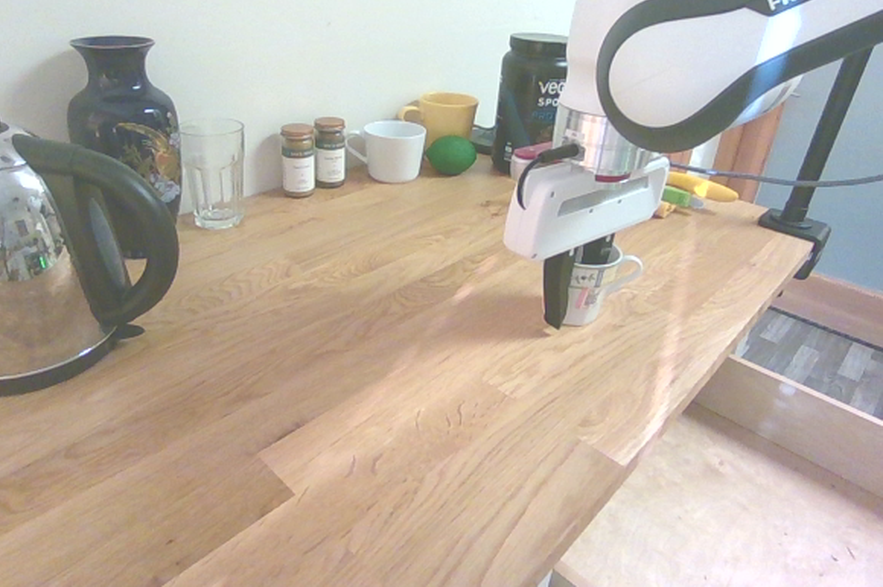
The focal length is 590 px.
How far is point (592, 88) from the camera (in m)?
0.493
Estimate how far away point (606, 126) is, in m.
0.495
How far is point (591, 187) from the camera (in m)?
0.533
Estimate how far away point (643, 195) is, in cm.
58.8
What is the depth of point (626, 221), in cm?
58.7
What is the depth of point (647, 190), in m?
0.591
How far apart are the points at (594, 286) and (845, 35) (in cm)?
34.5
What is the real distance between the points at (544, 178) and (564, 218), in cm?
4.7
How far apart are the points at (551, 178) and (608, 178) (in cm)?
6.6
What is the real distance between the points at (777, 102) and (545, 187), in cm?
17.4
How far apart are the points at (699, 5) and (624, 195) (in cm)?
24.4
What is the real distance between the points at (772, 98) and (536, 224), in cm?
19.0
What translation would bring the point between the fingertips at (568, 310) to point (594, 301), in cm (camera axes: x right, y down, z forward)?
2.8, -0.9, 0.3
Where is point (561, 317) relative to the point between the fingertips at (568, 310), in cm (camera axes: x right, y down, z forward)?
-1.6, 0.2, -2.7
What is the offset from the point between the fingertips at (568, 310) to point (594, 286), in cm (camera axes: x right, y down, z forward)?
2.5, -2.6, -0.7
